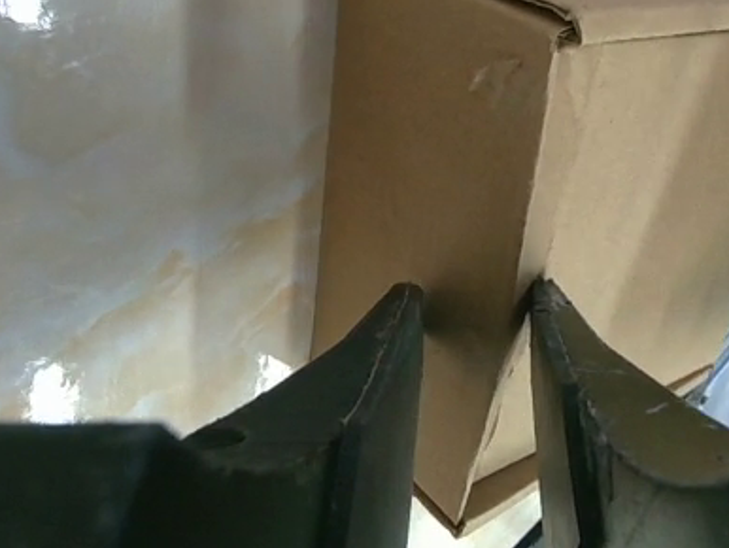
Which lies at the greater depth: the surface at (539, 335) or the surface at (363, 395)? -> the surface at (539, 335)
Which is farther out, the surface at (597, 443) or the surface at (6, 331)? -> the surface at (6, 331)
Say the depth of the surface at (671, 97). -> 13.0 cm
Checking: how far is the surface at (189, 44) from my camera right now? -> 12.8 cm
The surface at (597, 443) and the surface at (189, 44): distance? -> 9.5 cm
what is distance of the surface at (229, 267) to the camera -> 16.0 cm
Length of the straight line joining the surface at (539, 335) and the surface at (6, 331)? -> 8.7 cm
